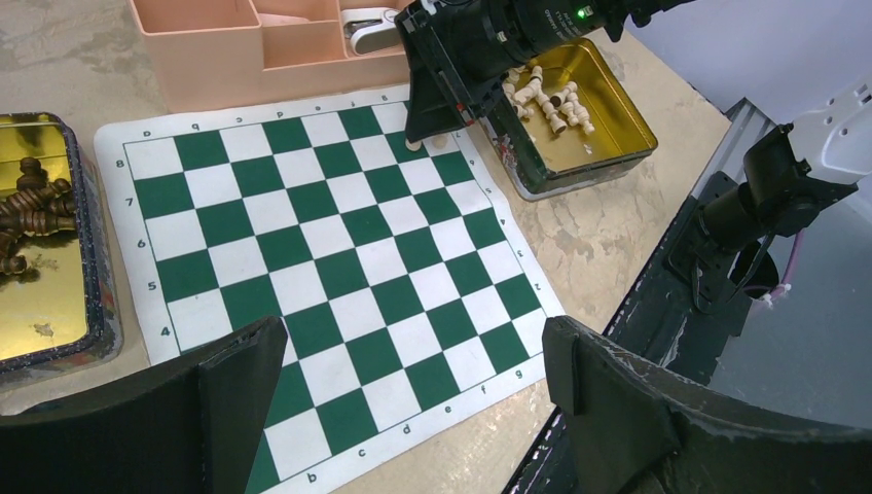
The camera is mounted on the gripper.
### What's the sideways correction so the jaws line up with the pawn at pixel (x=31, y=180)? No need to be exact.
11 inches to the left

### To grab the board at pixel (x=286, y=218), do I steer left or right?
left

### Report the distance the board lies ahead of the fingertips along the gripper's heading. No need to be exact.
~8 inches

### Given the gripper's current pointing direction, how far ahead of the fingertips is the pawn at pixel (x=31, y=180)? No need to be exact.
~7 inches

